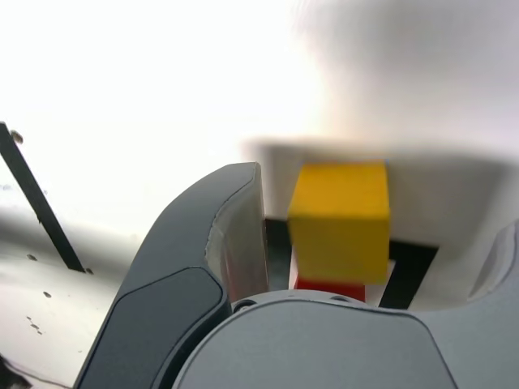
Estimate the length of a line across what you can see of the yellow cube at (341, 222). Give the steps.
Real size ≈ 3.8 cm
Endpoints: (289, 222), (388, 222)
Apparent size = 388 - 289 = 99 px
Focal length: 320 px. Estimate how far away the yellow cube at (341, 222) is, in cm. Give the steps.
Depth = focal length * real size / apparent size = 320 * 3.8 / 99 = 12.3 cm
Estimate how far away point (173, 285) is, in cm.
7.1
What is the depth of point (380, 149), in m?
0.145
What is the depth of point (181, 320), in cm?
6.4
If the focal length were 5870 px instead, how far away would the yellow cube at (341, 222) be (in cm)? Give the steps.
Depth = focal length * real size / apparent size = 5870 * 3.8 / 99 = 225.3 cm
